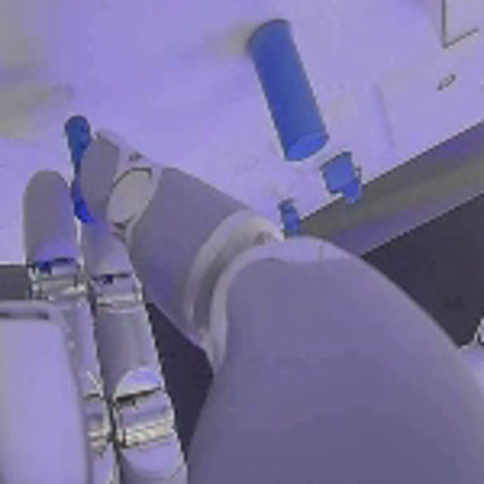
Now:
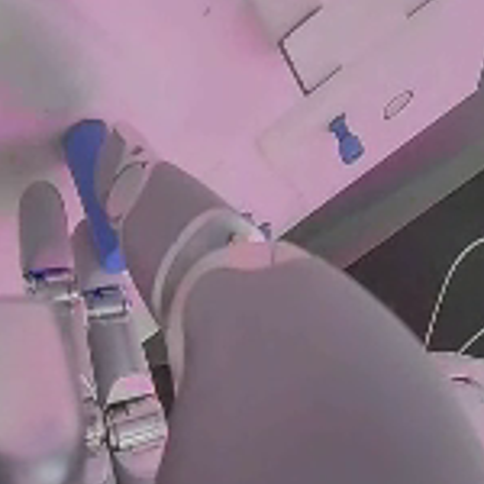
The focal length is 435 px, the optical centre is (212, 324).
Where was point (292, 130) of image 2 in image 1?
[410, 79]
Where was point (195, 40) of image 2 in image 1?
out of view
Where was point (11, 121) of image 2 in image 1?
[204, 2]
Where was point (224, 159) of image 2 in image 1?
[350, 93]
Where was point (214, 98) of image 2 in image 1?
[362, 32]
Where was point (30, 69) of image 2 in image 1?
out of view
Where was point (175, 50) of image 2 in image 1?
out of view
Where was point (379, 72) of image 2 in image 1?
out of view
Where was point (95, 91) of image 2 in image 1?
out of view
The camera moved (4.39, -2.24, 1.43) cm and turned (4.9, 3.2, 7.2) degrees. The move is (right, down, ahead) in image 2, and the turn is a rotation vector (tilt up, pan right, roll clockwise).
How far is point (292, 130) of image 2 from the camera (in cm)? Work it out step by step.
In image 1: (410, 79)
Lens distortion: too large to triangulate
Depth by eye ≈ 21.8 cm
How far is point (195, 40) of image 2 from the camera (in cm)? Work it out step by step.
In image 1: out of view, so can't triangulate
Depth by eye ≈ 13.6 cm
